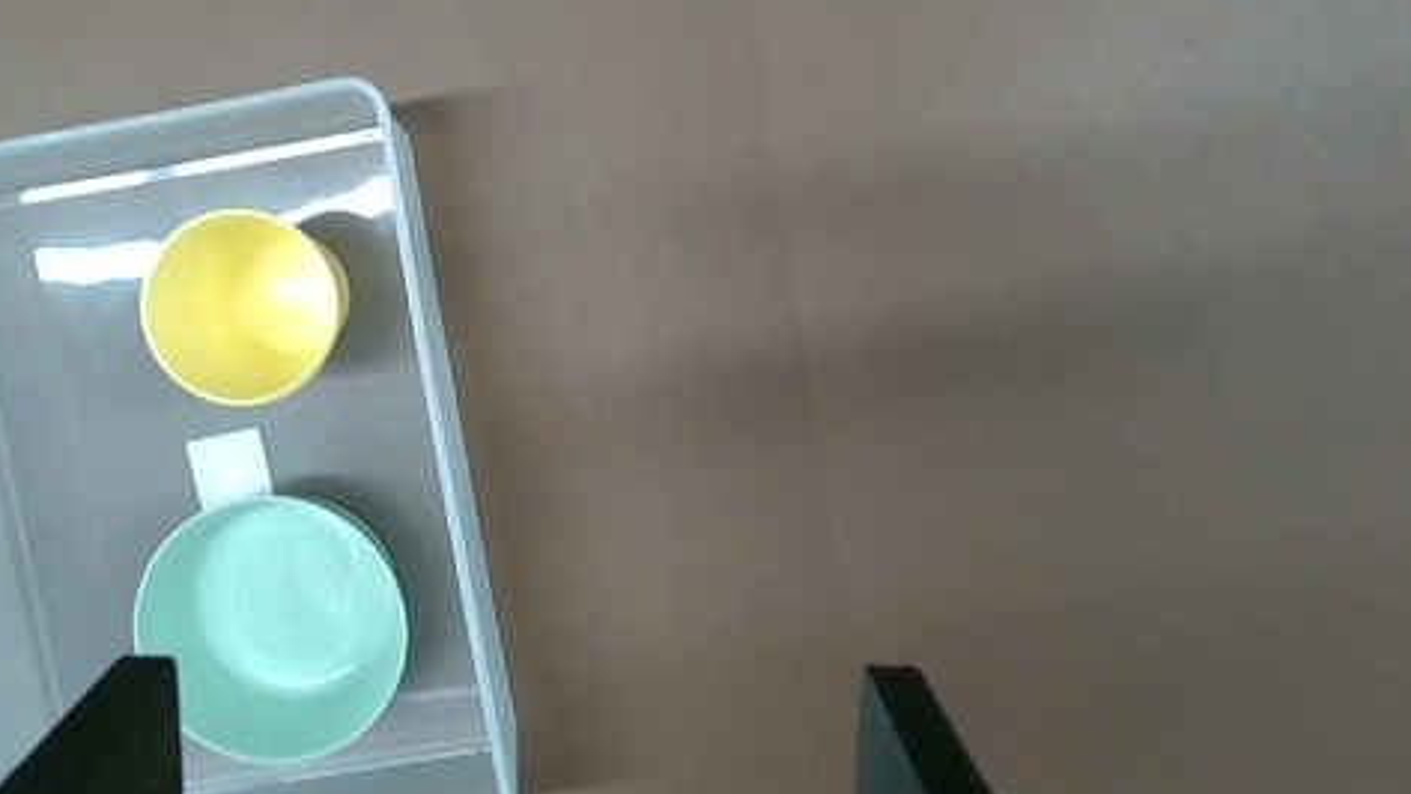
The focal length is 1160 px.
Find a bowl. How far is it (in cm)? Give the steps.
Pixel: (269, 631)
Edge pixels: (214, 508), (335, 751)
Span in the image = √((335 - 214)² + (751 - 508)²) = 271 px
Real span ≈ 12.2 cm
Depth = focal length × real span / span in the image = 1160 × 12.2 / 271 = 52.2 cm
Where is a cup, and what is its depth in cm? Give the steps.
Pixel: (240, 305)
Edge pixels: (194, 392), (288, 222)
Span in the image = √((288 - 194)² + (392 - 222)²) = 194 px
Real span ≈ 8.2 cm
Depth = focal length × real span / span in the image = 1160 × 8.2 / 194 = 49.0 cm
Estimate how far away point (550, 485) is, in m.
0.54
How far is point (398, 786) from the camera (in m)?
0.53
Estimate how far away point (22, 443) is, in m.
0.54
